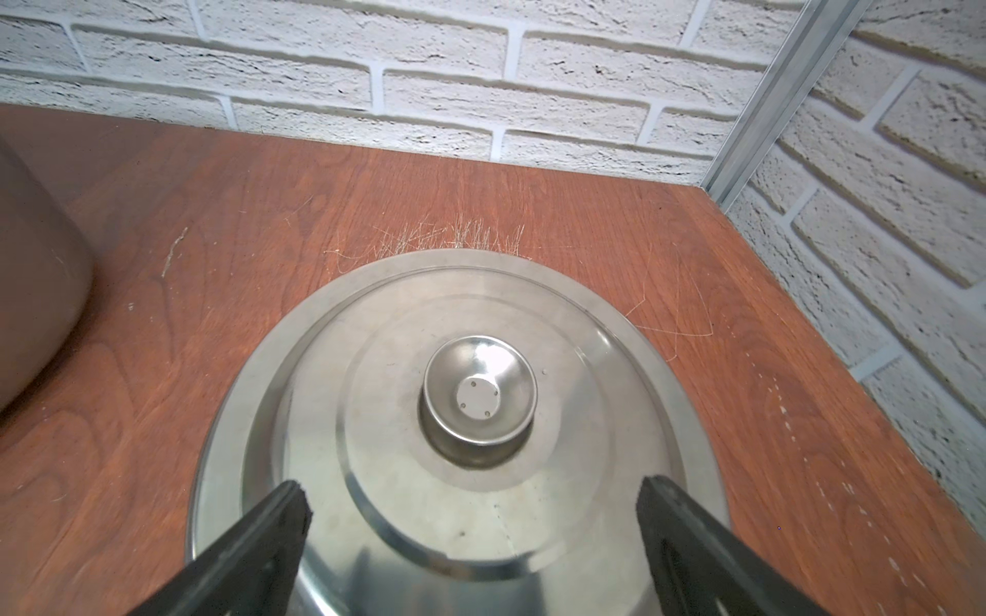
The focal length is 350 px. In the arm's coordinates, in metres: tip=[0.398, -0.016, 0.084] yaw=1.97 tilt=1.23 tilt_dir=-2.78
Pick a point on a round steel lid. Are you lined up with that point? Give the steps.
Round steel lid: at (474, 512)
Going straight down, the gripper lands at: (466, 544)
Error right in the image ≈ 0.002 m
Error up in the image ≈ 0.010 m
Image right, in the arm's axes = (cos(yaw), sin(yaw)) = (cos(1.97), sin(1.97)) = (-0.389, 0.921)
Image up, in the arm's axes = (-sin(yaw), cos(yaw)) = (-0.921, -0.389)
Move = error right × image right + error up × image up = 0.002 × (-0.389, 0.921) + 0.010 × (-0.921, -0.389) = (-0.010, -0.002) m
Goal = tip + move = (0.398, -0.016) + (-0.010, -0.002) = (0.388, -0.018) m
Length of the move = √((-0.010)² + (-0.002)²) = 0.010 m
Lined up (within 0.02 m)? 0.010 < 0.02, so yes
